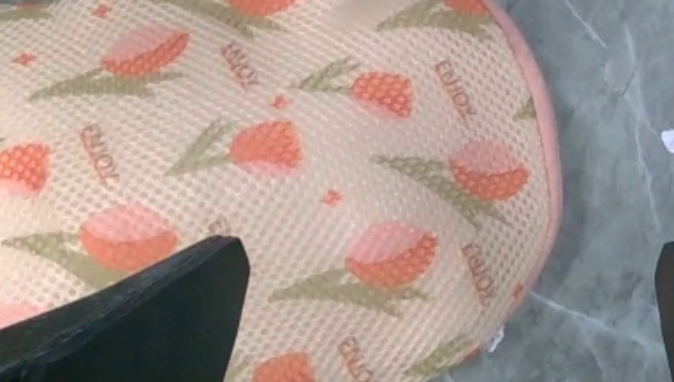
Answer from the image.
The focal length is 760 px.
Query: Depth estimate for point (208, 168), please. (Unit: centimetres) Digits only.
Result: 25.8
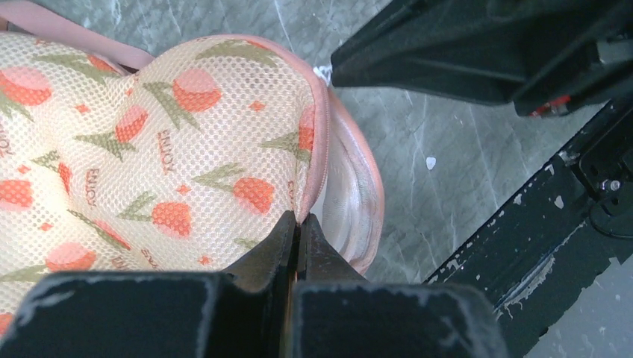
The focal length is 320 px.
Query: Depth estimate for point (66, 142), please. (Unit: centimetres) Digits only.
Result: 18.0
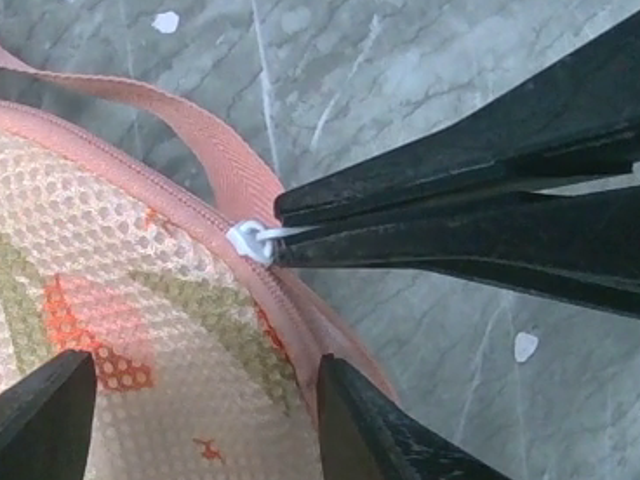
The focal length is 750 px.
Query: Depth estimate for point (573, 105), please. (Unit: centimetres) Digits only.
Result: 10.8
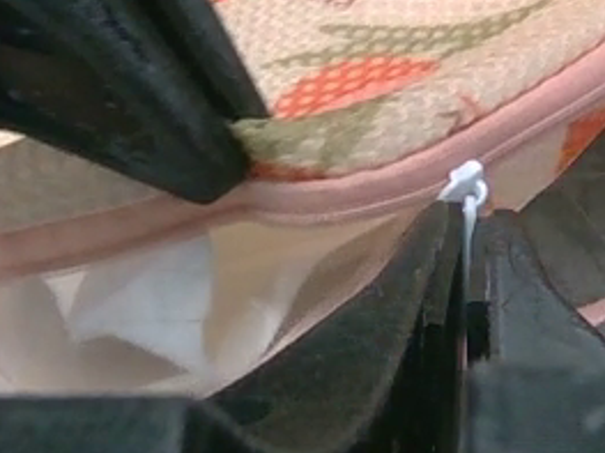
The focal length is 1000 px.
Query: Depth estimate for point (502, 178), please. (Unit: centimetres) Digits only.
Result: 16.5
